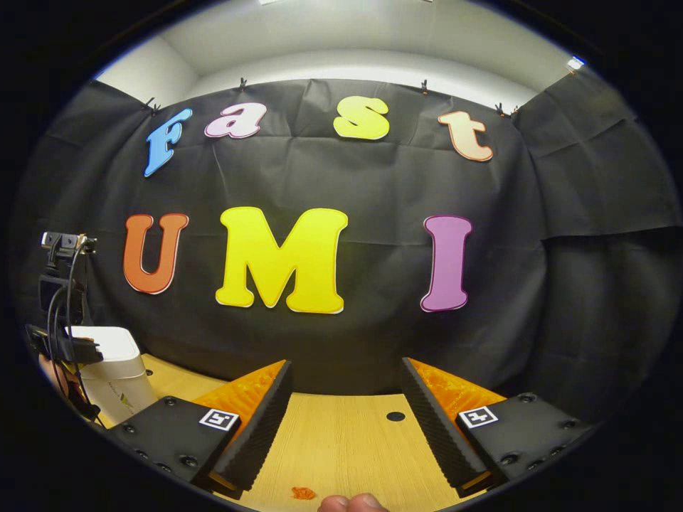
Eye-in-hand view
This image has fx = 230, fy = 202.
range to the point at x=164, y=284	0.570 meters
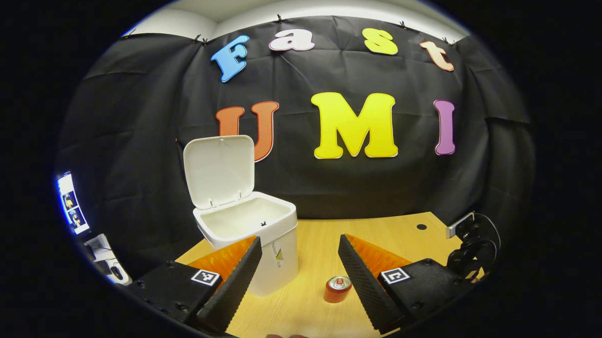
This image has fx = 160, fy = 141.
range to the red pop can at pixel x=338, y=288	0.253 meters
